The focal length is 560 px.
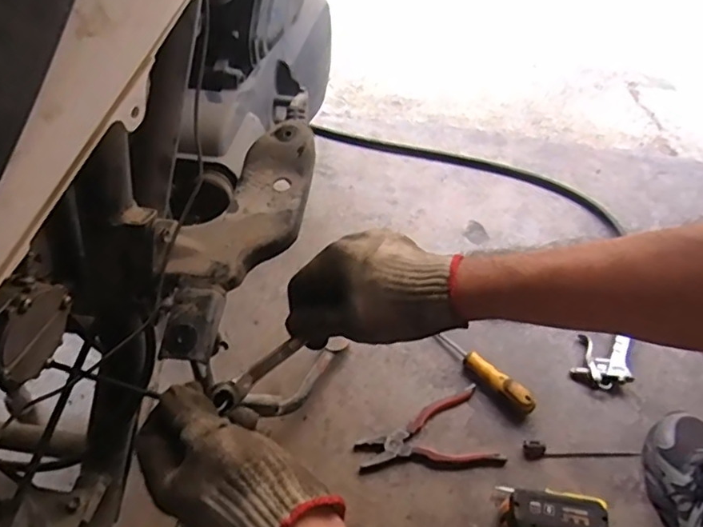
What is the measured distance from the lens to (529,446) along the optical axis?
0.771m

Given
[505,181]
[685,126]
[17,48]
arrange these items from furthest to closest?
[685,126]
[505,181]
[17,48]

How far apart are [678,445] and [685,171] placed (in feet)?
2.127

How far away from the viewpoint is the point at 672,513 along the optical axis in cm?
71.0

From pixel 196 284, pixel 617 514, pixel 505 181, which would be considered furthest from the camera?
pixel 505 181

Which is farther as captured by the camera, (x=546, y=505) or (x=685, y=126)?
(x=685, y=126)

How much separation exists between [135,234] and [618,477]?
69.6cm

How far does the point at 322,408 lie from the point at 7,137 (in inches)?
25.95

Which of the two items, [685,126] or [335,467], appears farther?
[685,126]

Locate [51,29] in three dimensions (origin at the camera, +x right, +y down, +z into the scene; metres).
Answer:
(-0.129, -0.101, 0.240)

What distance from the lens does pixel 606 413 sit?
2.700 ft

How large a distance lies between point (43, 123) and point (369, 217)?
0.821m

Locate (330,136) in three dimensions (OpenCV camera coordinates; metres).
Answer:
(-0.045, -0.273, 1.210)

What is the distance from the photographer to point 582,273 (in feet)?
1.155

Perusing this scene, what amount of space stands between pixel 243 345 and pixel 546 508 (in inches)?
18.91

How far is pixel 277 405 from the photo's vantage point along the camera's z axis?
0.756m

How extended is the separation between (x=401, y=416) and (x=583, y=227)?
51.4 centimetres

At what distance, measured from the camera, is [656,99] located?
61.64 inches

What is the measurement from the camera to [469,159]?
1173 millimetres

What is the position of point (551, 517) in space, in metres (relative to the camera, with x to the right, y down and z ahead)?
(0.230, 0.292, 0.658)

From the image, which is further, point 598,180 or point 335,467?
point 598,180

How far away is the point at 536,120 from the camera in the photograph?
51.97 inches

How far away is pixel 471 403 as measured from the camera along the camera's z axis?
32.47 inches
